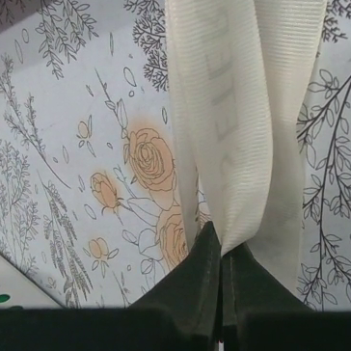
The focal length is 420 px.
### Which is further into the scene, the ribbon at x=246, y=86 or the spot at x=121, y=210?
Of the pair the ribbon at x=246, y=86 and the spot at x=121, y=210, the one farther out is the spot at x=121, y=210.

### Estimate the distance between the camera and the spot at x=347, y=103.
Looking through the camera, the spot at x=347, y=103 is about 4.2 in away.

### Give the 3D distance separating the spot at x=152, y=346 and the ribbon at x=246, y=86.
Measured in 3D, the distance from the spot at x=152, y=346 to the ribbon at x=246, y=86 is 3.8 in.

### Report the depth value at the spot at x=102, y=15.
The spot at x=102, y=15 is at a depth of 6.5 in.

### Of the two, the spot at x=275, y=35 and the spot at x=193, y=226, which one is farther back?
Between the spot at x=275, y=35 and the spot at x=193, y=226, the one lying at greater depth is the spot at x=193, y=226.

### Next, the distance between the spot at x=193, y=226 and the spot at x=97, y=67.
As the crow flies, the spot at x=193, y=226 to the spot at x=97, y=67 is 3.0 in.

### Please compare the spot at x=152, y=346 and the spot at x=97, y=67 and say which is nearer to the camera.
Comparing how far the spot at x=152, y=346 and the spot at x=97, y=67 are from the camera, the nearer is the spot at x=152, y=346.

